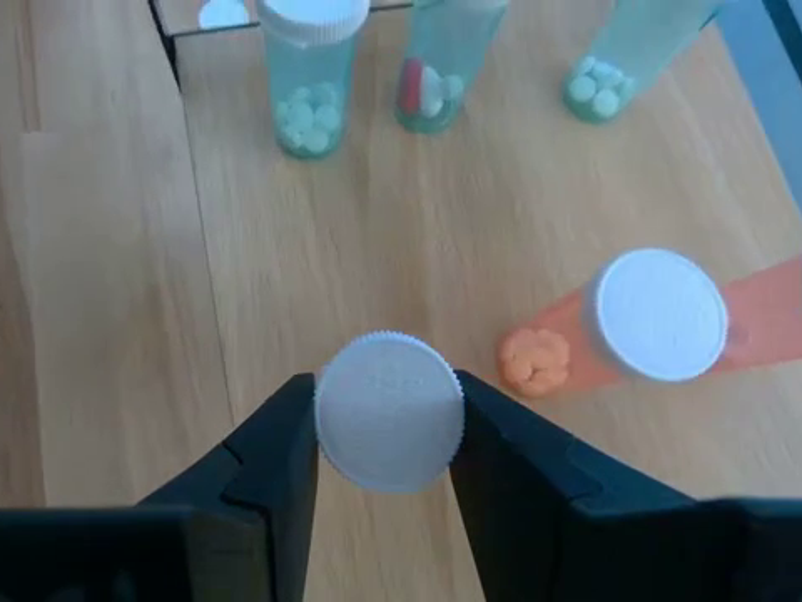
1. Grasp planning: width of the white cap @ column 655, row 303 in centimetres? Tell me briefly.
The real-world width of the white cap @ column 655, row 303 is close to 2.6 cm.
